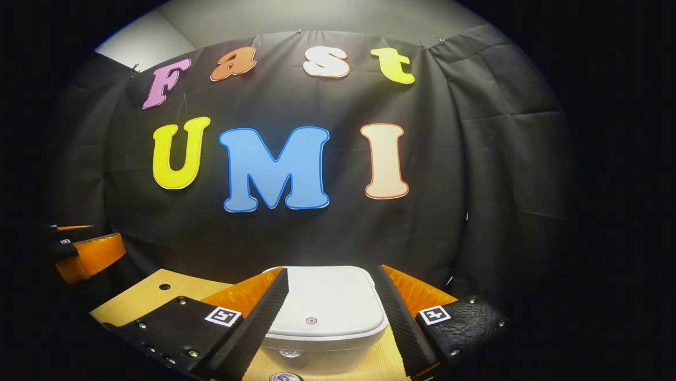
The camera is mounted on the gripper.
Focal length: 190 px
What's the distance from my viewpoint to the spot at (287,118)?
=> roughly 0.562 m
Verify: the spot at (211,131) has smaller depth from the camera than the spot at (382,54). Reply YES or NO.
=> YES
i need the depth for the spot at (424,229)
=> roughly 0.685 m
